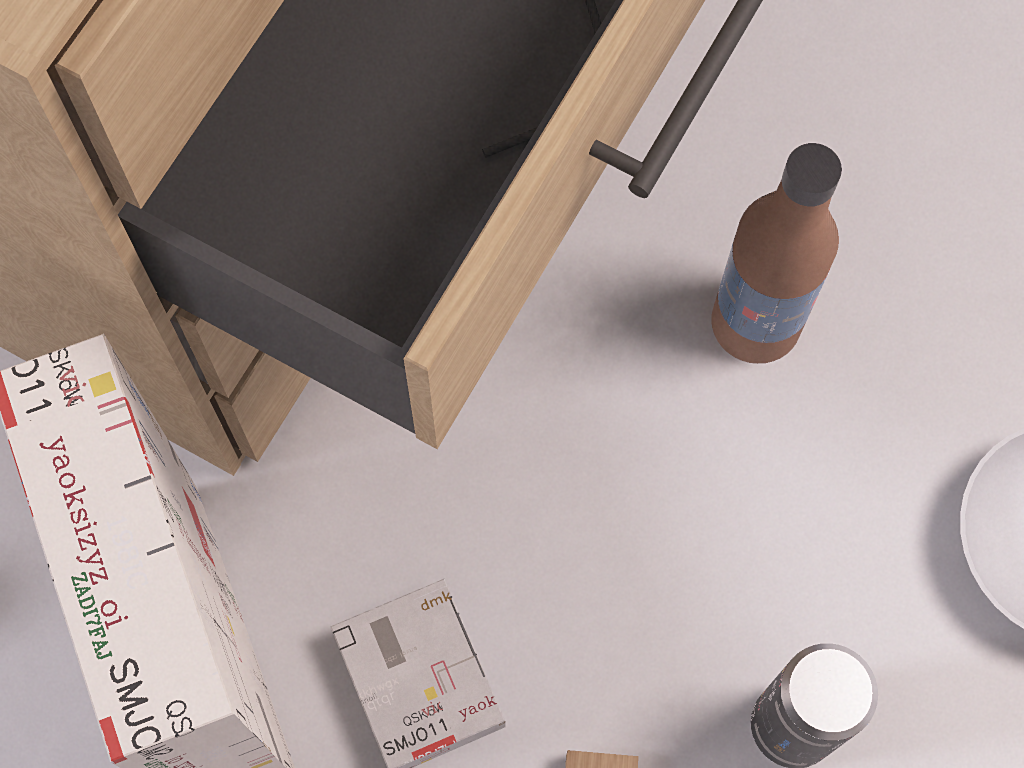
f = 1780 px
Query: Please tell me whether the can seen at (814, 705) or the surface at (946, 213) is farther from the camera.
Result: The surface at (946, 213).
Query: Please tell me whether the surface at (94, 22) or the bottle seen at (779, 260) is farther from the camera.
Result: The bottle seen at (779, 260).
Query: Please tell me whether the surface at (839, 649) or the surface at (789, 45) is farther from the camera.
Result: The surface at (789, 45).
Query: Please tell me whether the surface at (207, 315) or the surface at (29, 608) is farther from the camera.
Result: The surface at (29, 608).
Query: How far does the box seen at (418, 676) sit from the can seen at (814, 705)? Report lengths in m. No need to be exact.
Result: 0.25 m.
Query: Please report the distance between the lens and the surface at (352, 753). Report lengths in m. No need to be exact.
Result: 1.09 m.
